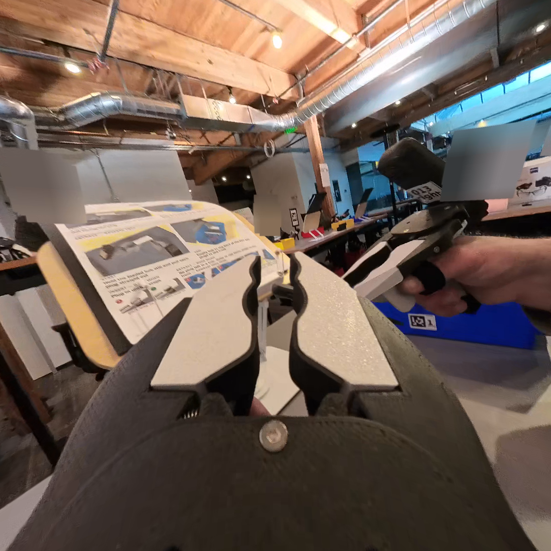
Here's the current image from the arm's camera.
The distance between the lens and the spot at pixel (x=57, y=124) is 256 centimeters.
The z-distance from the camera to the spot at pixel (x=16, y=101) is 196 centimeters.
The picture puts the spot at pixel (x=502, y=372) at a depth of 30 centimeters.
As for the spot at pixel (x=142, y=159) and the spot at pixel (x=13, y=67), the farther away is the spot at pixel (x=142, y=159).
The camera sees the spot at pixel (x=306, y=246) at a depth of 254 centimeters.
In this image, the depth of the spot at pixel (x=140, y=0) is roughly 228 centimeters.
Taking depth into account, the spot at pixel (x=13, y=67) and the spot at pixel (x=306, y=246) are 387 centimeters apart.
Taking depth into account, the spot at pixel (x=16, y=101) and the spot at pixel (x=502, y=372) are 339 centimeters apart.
